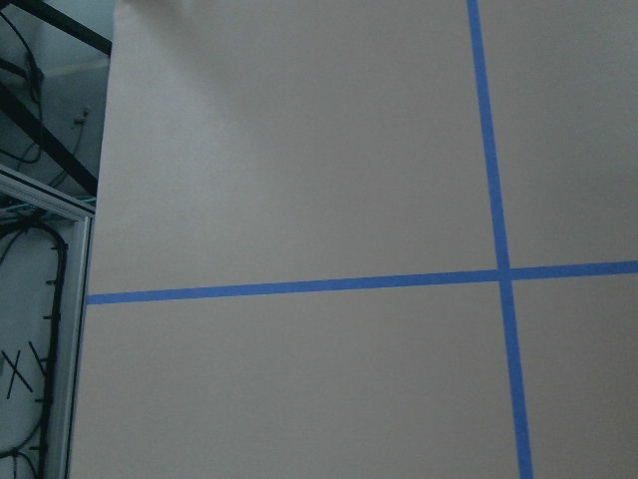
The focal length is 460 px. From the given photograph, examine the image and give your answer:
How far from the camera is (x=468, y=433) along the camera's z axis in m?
0.371

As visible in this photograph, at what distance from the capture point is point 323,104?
1.526 feet

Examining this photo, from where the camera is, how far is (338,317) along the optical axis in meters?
0.414

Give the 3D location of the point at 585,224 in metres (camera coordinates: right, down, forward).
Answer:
(0.222, -0.015, 0.386)

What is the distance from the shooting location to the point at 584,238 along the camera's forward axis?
38.4 centimetres

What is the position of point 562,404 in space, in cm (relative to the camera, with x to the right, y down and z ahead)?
(19.0, 12.7, 36.1)

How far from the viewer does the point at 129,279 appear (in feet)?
1.538

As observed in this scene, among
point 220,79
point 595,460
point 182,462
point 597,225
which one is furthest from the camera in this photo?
point 220,79

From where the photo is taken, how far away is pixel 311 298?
0.424 m

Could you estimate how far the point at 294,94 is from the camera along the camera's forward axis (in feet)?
1.559

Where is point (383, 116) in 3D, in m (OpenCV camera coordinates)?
(0.062, -0.122, 0.448)

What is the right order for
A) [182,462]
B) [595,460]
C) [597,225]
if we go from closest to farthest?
1. [595,460]
2. [597,225]
3. [182,462]

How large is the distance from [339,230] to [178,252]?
163 mm

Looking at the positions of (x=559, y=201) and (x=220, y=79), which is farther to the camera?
(x=220, y=79)

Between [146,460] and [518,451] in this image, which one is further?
[146,460]

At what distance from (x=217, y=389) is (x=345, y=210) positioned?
20.3 centimetres

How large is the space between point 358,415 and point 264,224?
194mm

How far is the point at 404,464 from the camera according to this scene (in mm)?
376

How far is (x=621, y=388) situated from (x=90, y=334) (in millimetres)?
475

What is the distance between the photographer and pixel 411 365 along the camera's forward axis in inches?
15.43

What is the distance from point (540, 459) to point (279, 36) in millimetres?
463

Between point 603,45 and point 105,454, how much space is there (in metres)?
0.593

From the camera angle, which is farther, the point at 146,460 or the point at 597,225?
the point at 146,460
